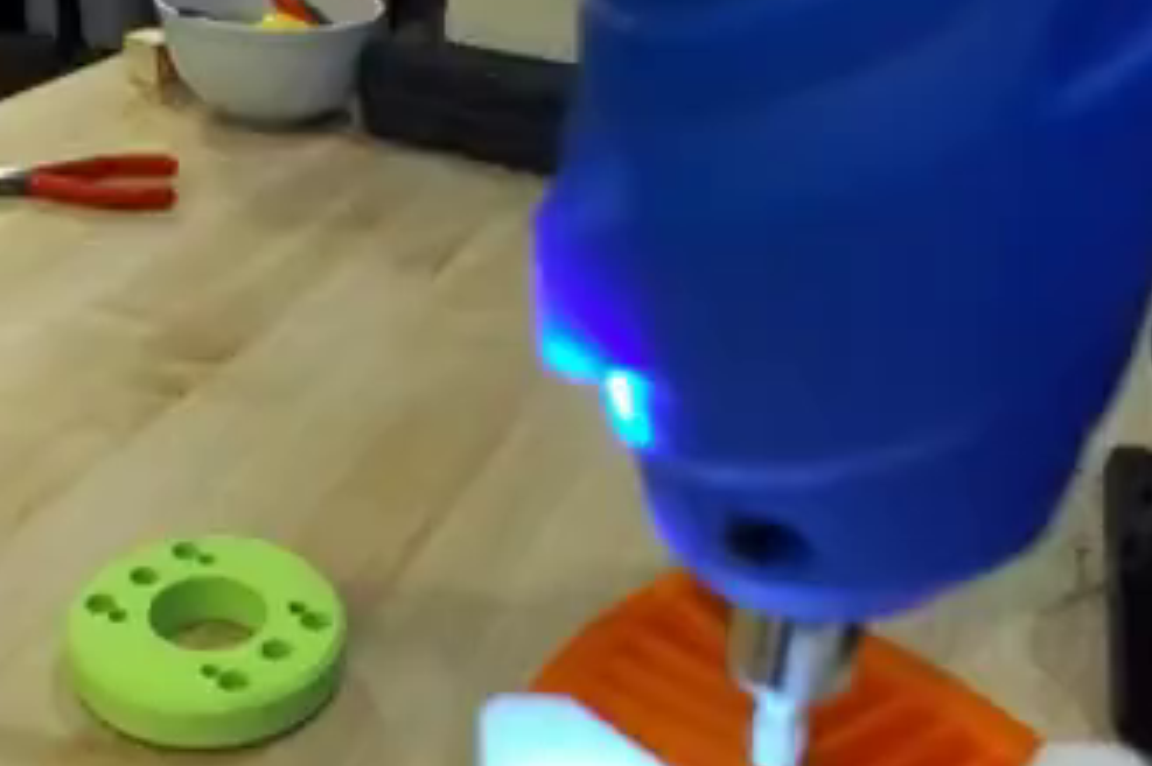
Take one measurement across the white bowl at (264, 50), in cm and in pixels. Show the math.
True size ≈ 12.6 cm
Opposite edges: (167, 42), (363, 52)
Size in pixels = sqrt((363 - 167)^2 + (52 - 42)^2) = 196 px
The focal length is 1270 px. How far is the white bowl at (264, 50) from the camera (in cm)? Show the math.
Depth = focal length * true size / size in pixels = 1270 * 12.6 / 196 = 81.6 cm
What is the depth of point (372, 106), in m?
0.842
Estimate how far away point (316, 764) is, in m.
0.388
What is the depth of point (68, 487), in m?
0.497
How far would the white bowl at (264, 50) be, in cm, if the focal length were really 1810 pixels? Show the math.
Depth = focal length * true size / size in pixels = 1810 * 12.6 / 196 = 116.4 cm
